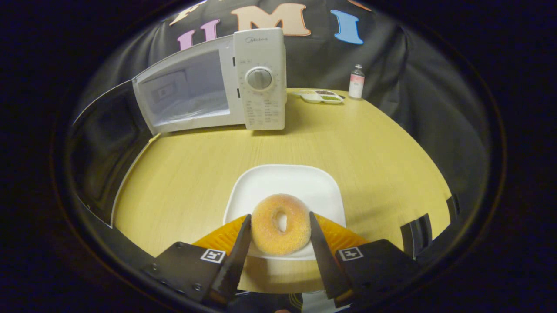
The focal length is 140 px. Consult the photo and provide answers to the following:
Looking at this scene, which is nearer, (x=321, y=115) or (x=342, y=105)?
(x=321, y=115)

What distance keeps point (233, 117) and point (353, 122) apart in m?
0.309

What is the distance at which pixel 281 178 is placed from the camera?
0.659 feet

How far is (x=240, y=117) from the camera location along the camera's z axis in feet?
0.956

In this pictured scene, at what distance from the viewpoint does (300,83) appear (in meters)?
0.583

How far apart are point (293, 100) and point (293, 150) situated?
0.302m

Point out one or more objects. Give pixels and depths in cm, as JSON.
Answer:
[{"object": "plate", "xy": [282, 183], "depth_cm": 19.4}]

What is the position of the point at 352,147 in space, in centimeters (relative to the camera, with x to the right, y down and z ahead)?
(14.7, -2.7, 25.4)

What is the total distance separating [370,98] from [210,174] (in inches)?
34.04

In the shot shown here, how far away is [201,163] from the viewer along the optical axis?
23.7 cm

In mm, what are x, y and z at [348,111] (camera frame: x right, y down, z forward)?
(221, -173, 387)

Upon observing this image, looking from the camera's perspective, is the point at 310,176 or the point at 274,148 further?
the point at 274,148

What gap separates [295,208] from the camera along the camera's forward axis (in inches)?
5.31

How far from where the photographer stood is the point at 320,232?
0.101 m

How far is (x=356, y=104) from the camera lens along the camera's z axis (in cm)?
44.5

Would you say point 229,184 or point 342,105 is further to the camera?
point 342,105

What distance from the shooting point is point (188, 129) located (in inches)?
12.44

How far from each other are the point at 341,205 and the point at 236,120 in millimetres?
280
